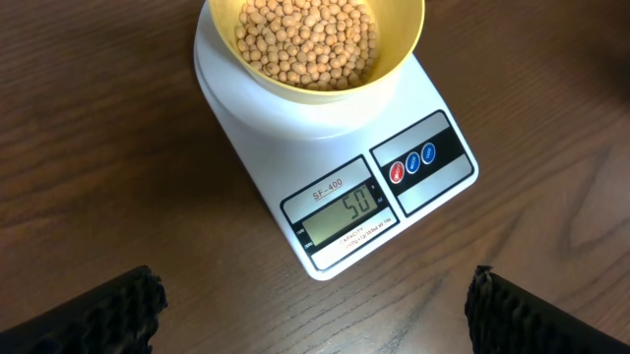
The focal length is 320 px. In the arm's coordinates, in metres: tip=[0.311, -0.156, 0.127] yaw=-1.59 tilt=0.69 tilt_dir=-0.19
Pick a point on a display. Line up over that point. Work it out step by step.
Display: at (345, 208)
Spot straight below the gripper: (289, 266)
Error right in the image: about 0.035 m
Error up in the image: about 0.040 m
Image right, in the arm's axes = (cos(yaw), sin(yaw)) = (cos(-1.59), sin(-1.59)) = (-0.019, -1.000)
Image up, in the arm's axes = (-sin(yaw), cos(yaw)) = (1.000, -0.019)
Move = error right * image right + error up * image up = 0.035 * (-0.019, -1.000) + 0.040 * (1.000, -0.019) = (0.039, -0.036) m
Target = tip + move = (0.311, -0.156) + (0.039, -0.036) = (0.350, -0.192) m
Length of the move = sqrt(0.039^2 + (-0.036)^2) = 0.053 m
Already lined up (within 0.02 m)? 0.053 >= 0.02, so no
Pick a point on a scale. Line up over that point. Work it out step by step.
Scale: at (258, 117)
Spot straight below the gripper: (289, 266)
Error right in the image: about -0.025 m
Error up in the image: about 0.097 m
Image right, in the arm's axes = (cos(yaw), sin(yaw)) = (cos(-1.59), sin(-1.59)) = (-0.019, -1.000)
Image up, in the arm's axes = (-sin(yaw), cos(yaw)) = (1.000, -0.019)
Move = error right * image right + error up * image up = -0.025 * (-0.019, -1.000) + 0.097 * (1.000, -0.019) = (0.097, 0.023) m
Target = tip + move = (0.311, -0.156) + (0.097, 0.023) = (0.408, -0.133) m
Length of the move = sqrt(0.097^2 + 0.023^2) = 0.100 m
Already lined up (within 0.02 m)? 0.100 >= 0.02, so no
